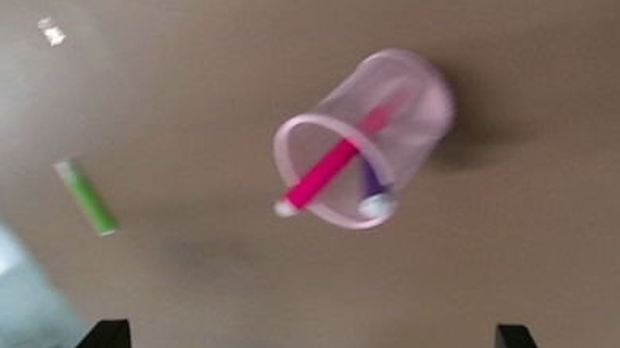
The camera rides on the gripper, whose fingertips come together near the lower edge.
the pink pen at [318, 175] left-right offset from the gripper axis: left: 0.6 inches
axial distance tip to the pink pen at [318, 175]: 10.8 inches
